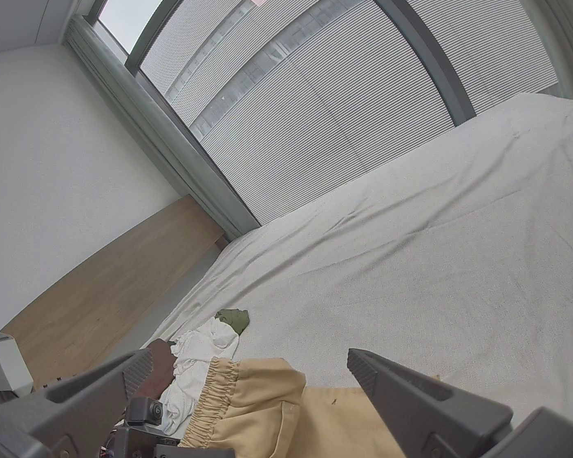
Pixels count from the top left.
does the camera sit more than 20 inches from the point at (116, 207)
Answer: Yes.
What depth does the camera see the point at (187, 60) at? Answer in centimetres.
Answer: Approx. 106.9 centimetres.
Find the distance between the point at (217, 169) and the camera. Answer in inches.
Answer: Approx. 53.6 inches.
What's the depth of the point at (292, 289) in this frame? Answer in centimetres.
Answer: Approx. 53.2 centimetres.
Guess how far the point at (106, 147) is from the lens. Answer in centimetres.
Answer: Approx. 104.6 centimetres.
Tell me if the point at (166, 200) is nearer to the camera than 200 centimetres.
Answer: Yes.
